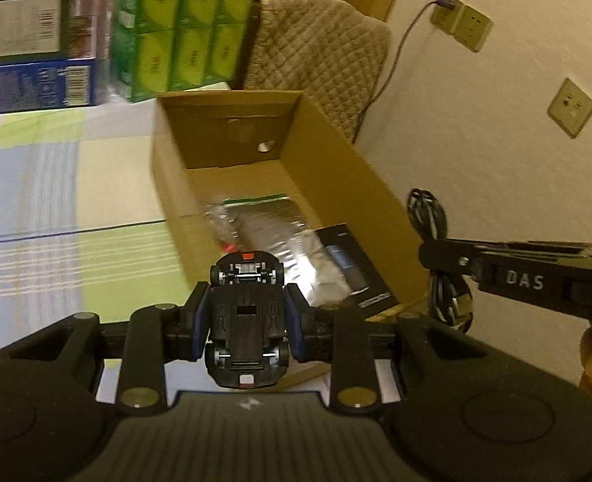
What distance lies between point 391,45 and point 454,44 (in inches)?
8.26

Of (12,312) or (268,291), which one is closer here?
(268,291)

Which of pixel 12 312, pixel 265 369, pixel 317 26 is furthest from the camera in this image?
pixel 317 26

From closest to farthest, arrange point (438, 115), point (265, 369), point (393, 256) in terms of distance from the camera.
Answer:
point (265, 369) → point (393, 256) → point (438, 115)

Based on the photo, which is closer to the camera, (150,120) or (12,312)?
(12,312)

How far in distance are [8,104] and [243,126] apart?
0.40 metres

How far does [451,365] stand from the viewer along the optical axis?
72 mm

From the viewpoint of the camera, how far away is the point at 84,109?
0.52 m

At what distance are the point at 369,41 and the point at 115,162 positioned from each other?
713 millimetres

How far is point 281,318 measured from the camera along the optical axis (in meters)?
0.14

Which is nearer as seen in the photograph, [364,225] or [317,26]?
[364,225]

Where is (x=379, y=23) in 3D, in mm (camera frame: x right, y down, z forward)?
(235, -555, 833)

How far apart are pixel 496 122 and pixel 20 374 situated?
0.87 m

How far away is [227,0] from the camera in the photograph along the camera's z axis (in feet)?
1.82

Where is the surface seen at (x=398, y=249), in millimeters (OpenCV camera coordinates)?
(116, 11, 409)

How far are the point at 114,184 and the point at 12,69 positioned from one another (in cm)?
26.6

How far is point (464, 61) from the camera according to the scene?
2.389ft

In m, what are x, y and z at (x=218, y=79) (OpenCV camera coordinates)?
(-0.153, -0.327, 0.694)

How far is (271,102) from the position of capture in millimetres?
486

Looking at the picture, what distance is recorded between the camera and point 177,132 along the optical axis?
450 mm

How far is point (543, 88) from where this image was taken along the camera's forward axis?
0.59m

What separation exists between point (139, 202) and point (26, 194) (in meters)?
0.16

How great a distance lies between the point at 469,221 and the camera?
2.708 ft
